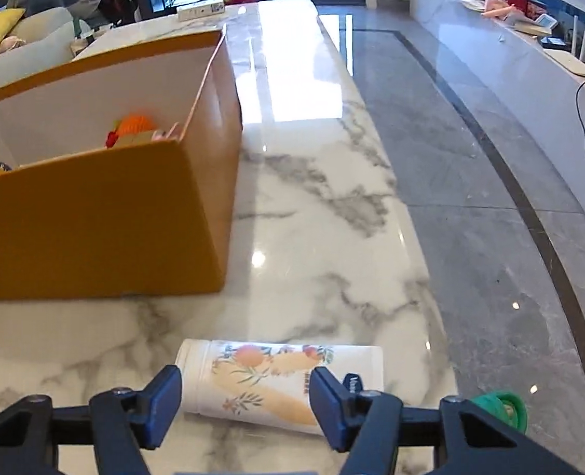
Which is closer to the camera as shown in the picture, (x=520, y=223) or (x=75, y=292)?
(x=75, y=292)

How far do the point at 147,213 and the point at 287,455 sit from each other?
15.9 cm

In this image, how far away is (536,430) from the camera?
0.545 meters

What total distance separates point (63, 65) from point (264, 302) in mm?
319

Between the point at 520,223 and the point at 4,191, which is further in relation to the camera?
the point at 520,223

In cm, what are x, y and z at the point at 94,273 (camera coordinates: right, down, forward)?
(-13.8, 2.3, 24.5)

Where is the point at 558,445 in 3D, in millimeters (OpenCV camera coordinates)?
(515, 361, 522)

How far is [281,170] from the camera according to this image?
367 mm

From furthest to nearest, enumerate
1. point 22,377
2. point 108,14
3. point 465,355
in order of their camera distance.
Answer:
point 108,14 > point 465,355 > point 22,377

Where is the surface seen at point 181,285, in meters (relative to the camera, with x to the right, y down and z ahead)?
(-0.077, 0.033, 0.260)

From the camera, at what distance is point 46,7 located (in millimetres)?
1462

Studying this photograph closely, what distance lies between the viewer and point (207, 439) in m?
0.199

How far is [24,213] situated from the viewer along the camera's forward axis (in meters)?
0.200

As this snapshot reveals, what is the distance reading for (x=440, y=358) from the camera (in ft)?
0.748

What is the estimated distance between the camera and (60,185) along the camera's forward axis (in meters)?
0.188

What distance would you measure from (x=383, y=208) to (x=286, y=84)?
272mm

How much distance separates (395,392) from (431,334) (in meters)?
0.049

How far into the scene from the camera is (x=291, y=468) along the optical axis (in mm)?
186

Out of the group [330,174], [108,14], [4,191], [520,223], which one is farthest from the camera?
[108,14]

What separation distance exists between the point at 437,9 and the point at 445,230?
1643 millimetres

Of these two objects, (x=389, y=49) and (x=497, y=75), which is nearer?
(x=497, y=75)

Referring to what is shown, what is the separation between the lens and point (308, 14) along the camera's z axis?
2.570ft

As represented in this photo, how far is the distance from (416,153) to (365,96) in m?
0.389
